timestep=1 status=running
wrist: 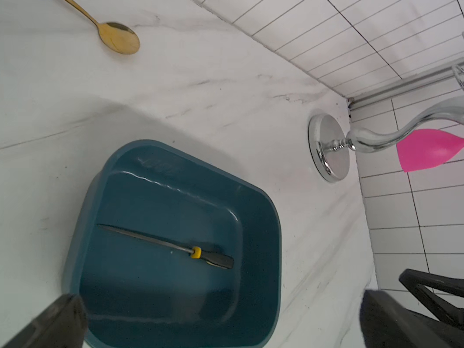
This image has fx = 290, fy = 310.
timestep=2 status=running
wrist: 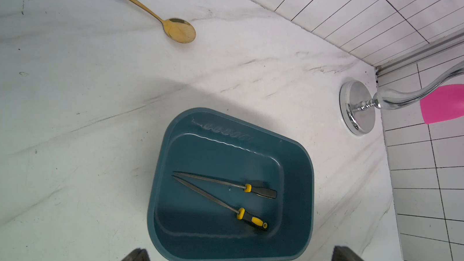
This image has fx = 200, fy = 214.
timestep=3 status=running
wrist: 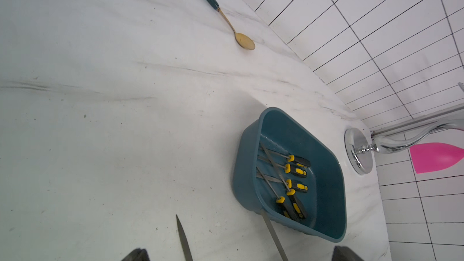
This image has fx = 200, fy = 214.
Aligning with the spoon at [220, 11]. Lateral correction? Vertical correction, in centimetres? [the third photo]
left 2.8 / up 13.6
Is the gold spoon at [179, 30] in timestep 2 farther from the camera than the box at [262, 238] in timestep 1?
no
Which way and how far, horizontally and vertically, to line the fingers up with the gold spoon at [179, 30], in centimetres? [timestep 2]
left 8.6 / up 9.9
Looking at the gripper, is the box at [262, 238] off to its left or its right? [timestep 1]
right
